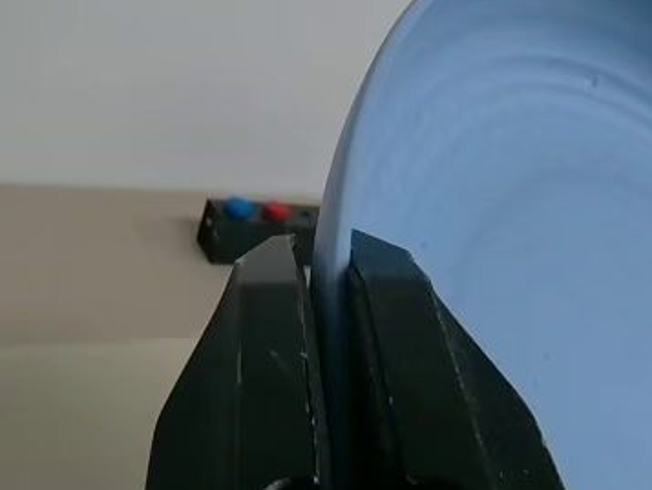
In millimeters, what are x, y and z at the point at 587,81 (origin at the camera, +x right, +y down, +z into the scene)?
(61, -39, 174)

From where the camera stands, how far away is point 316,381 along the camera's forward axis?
0.228 feet

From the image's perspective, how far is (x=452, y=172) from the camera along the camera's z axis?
0.136m

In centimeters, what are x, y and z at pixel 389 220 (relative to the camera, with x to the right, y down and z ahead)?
(1.0, -0.4, 12.0)

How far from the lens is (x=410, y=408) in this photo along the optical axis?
66 millimetres

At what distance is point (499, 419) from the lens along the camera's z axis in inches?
2.66

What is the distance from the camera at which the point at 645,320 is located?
16.1cm

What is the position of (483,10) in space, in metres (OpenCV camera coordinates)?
(0.031, -0.047, 0.145)

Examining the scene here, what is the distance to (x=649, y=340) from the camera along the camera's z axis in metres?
0.159

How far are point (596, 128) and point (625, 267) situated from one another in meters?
0.033

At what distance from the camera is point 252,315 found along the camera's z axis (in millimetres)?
72

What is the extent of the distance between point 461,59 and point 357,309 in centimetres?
8.3

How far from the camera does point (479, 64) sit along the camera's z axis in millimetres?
148

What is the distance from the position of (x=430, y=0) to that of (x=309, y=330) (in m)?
0.078

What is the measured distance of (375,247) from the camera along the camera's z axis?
8.4 centimetres

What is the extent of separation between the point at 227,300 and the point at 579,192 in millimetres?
110

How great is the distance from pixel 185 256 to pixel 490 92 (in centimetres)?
45.9
